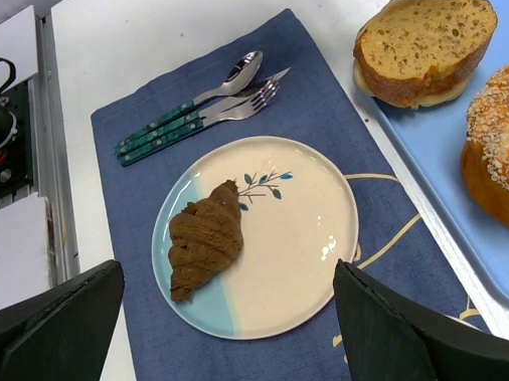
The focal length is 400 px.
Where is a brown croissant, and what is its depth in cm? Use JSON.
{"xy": [205, 231], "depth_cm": 36.0}
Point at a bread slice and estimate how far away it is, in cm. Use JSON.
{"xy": [419, 49], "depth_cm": 33.8}
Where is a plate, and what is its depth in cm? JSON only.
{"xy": [299, 223], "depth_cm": 37.4}
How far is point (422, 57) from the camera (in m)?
0.34
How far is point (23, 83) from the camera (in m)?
0.63
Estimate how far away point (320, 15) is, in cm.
47.2
